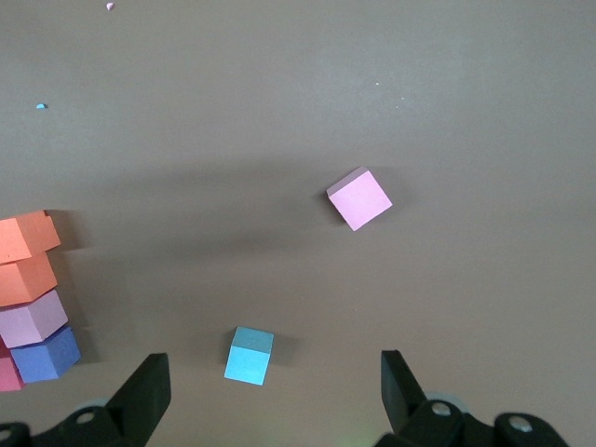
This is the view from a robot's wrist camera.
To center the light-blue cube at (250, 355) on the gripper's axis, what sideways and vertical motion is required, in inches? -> 2.4 to the left and 7.2 down
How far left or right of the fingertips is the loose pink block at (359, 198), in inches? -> 3.7 to the right
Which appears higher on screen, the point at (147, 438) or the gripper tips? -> The gripper tips.
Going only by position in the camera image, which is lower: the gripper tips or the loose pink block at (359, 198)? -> The gripper tips.
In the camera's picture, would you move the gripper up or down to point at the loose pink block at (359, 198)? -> up
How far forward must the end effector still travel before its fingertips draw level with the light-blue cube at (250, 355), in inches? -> 14.4
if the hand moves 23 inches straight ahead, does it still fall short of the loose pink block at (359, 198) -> No.
